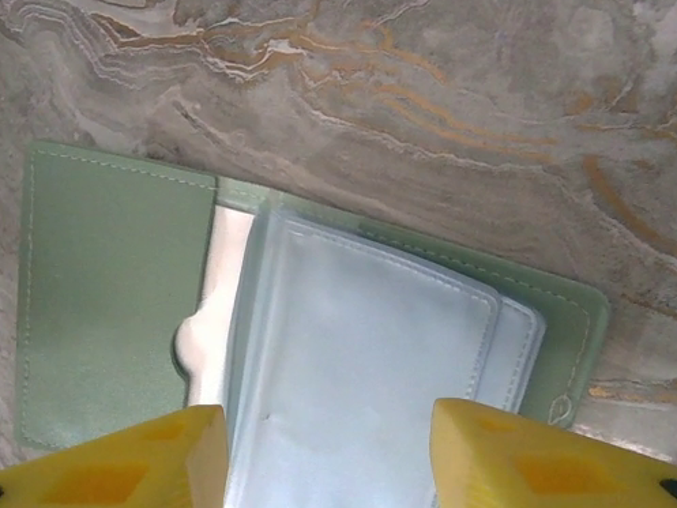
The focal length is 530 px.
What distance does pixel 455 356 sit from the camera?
5.12 inches

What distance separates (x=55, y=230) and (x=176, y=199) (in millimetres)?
60

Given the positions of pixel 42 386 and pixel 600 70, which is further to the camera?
pixel 42 386

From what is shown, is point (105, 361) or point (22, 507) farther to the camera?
point (105, 361)

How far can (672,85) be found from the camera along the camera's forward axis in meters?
0.100

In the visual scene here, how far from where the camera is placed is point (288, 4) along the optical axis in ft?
0.429

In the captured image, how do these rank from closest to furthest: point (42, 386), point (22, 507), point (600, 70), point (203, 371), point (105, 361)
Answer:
point (22, 507), point (600, 70), point (203, 371), point (105, 361), point (42, 386)

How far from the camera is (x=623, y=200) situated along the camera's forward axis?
10.8cm

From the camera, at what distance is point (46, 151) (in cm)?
18.1

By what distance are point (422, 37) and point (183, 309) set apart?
0.106 meters

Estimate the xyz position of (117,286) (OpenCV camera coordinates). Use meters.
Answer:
(-0.075, 0.011, 0.178)

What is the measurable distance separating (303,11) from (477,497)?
11.3 cm

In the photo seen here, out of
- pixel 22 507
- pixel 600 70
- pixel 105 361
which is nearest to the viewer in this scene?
pixel 22 507

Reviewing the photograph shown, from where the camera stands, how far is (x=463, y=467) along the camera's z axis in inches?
3.02

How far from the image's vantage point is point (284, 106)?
13.7cm

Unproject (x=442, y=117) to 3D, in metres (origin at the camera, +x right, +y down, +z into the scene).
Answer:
(0.023, -0.031, 0.120)

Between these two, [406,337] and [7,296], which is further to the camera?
[7,296]

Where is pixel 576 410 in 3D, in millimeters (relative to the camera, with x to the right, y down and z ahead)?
(52, 34, 120)

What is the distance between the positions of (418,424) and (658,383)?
55 millimetres

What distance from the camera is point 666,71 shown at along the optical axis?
0.100 metres

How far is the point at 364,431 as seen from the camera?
0.145 metres

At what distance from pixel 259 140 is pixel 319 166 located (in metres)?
0.020

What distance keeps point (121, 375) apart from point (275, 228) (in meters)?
0.086
